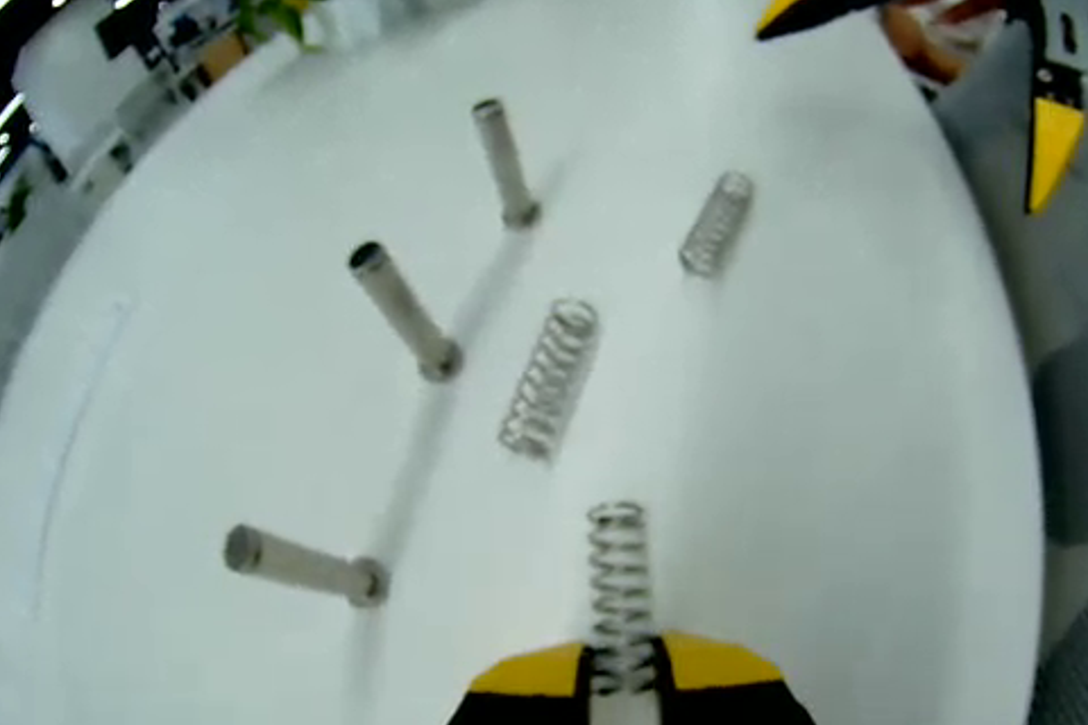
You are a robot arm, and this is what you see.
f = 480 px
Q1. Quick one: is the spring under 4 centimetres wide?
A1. yes

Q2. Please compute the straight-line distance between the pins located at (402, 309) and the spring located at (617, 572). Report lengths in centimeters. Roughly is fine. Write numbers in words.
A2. ten centimetres

